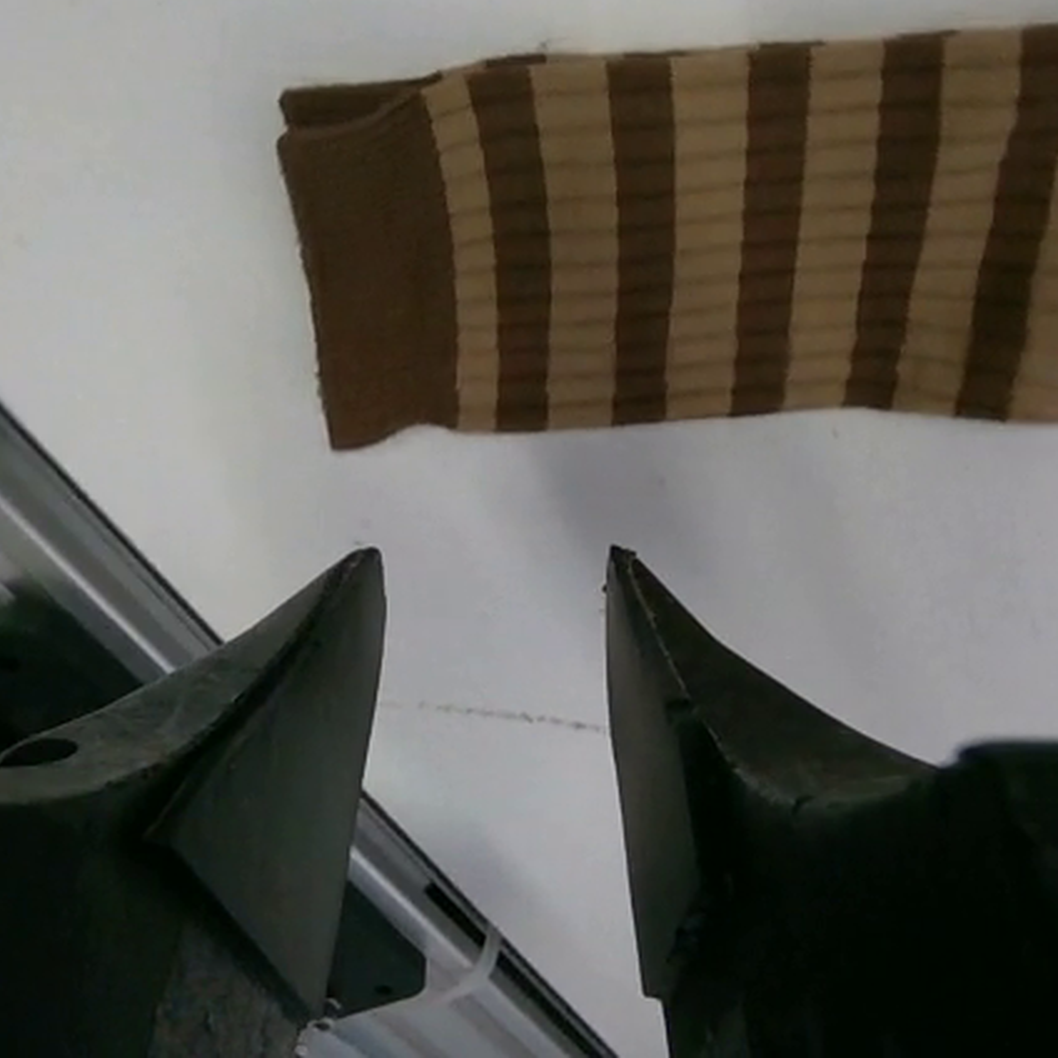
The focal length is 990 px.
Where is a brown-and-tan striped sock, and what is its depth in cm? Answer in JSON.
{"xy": [1041, 223], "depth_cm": 19.0}
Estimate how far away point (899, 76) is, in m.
0.18
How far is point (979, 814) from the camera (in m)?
0.03
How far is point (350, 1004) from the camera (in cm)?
34.1
